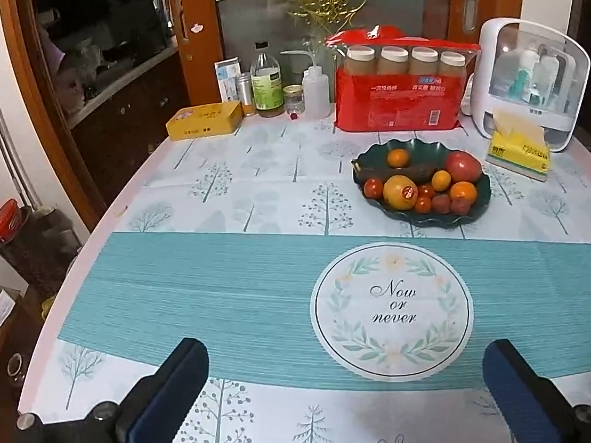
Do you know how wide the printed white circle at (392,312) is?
It's about 206 millimetres across.
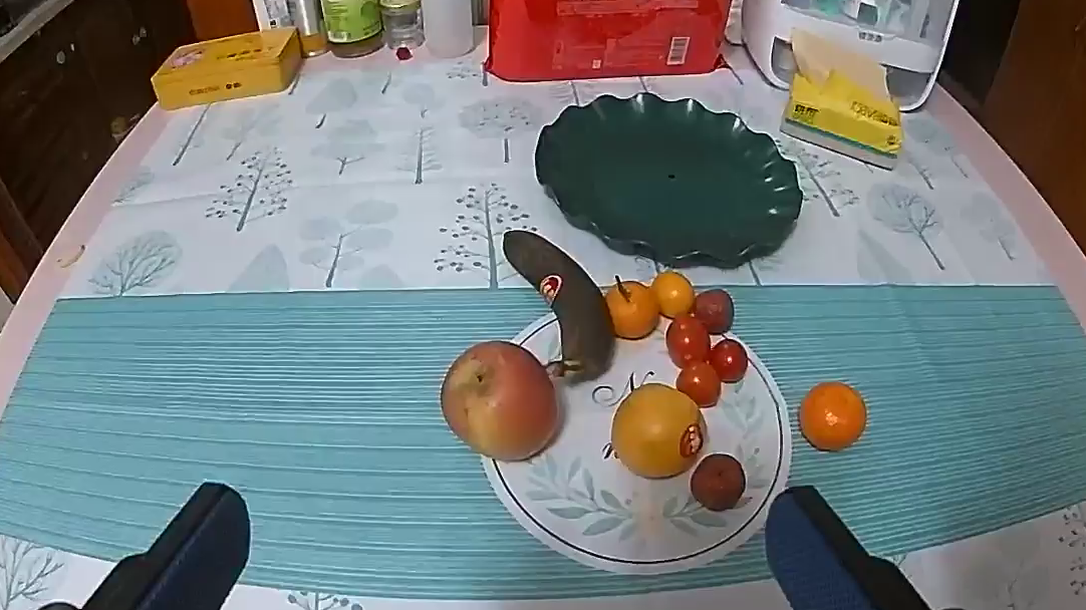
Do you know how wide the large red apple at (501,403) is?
It's about 72 millimetres across.
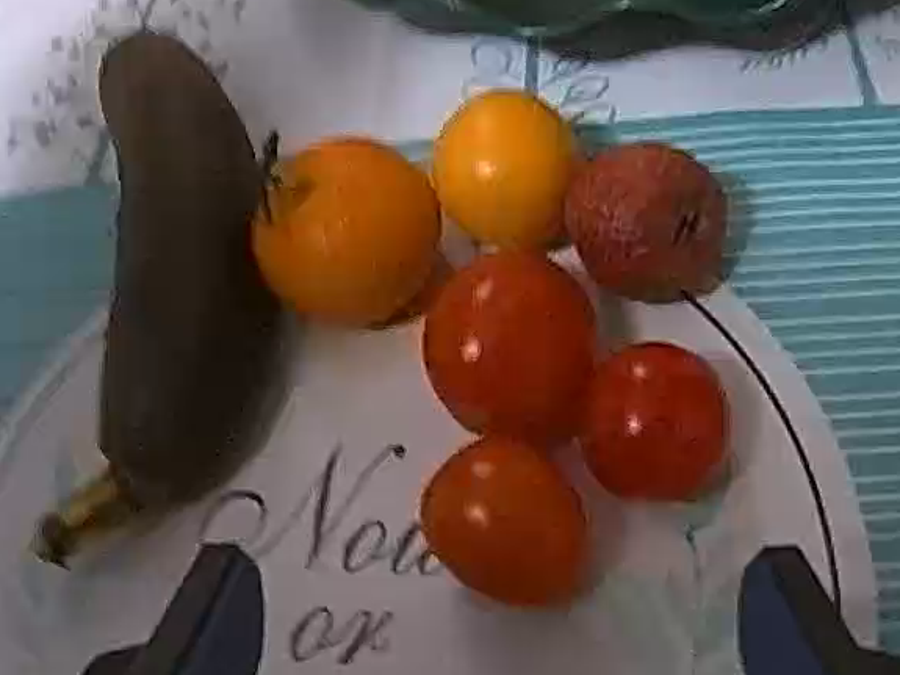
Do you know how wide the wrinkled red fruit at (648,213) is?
It's about 32 millimetres across.
